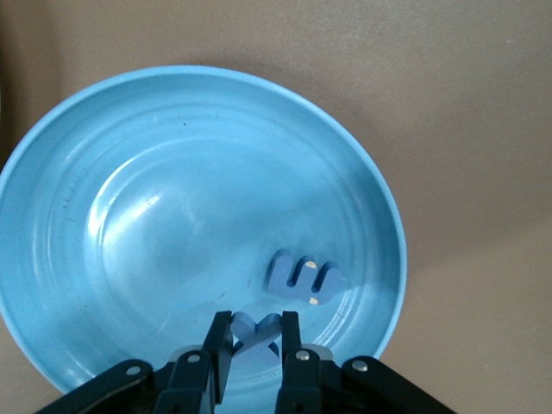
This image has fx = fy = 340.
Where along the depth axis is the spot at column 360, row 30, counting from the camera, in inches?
6.1

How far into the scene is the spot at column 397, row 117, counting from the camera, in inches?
6.5

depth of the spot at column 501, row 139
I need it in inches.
6.7

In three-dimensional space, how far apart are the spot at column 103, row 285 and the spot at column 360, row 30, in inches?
7.3

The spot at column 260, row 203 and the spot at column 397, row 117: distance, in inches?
3.2

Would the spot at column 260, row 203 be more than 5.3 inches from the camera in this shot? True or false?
True

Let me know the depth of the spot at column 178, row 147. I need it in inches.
6.4

